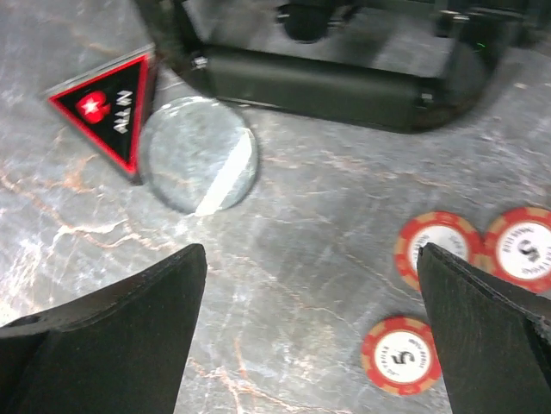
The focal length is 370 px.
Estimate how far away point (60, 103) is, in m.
0.190
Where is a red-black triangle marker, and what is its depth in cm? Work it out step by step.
Pixel: (102, 99)
Endpoints: (98, 68), (138, 160)
Apparent size = sqrt((138 - 98)^2 + (160 - 68)^2) = 100 px
True size ≈ 5.1 cm
Distance from the camera = focal length * true size / apparent size = 370 * 5.1 / 100 = 18.9 cm
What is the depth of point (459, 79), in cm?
13.7
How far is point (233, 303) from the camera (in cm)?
19.3
